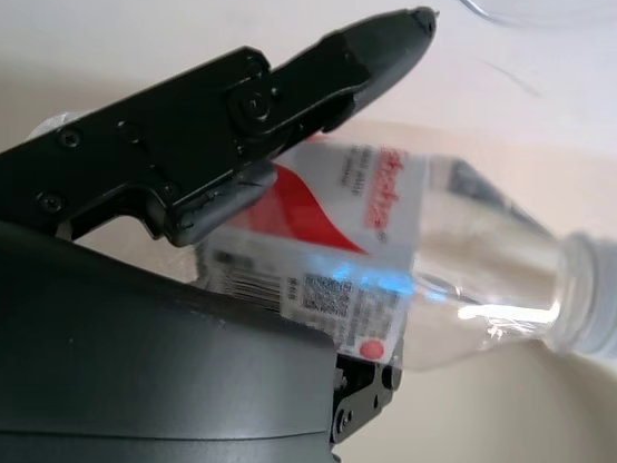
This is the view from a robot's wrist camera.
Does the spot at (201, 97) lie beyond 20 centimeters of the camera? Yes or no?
no
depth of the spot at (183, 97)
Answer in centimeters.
7.9 centimeters
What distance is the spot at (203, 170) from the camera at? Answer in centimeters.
7.8 centimeters
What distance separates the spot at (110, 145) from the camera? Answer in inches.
2.9 inches
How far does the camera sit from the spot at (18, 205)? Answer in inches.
2.6 inches
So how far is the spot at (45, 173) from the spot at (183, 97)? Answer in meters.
0.026 meters
